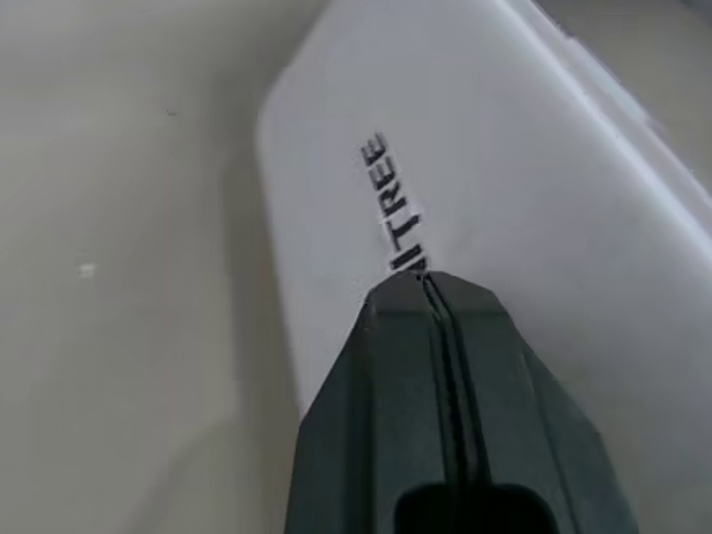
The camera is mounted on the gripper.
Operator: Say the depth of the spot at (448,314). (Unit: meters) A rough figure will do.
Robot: 0.08 m
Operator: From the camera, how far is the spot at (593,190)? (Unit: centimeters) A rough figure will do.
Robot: 9 cm
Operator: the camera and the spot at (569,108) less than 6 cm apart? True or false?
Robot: false
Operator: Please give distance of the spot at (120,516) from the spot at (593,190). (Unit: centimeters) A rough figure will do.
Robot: 12 cm
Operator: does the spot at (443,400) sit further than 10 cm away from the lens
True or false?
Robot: false
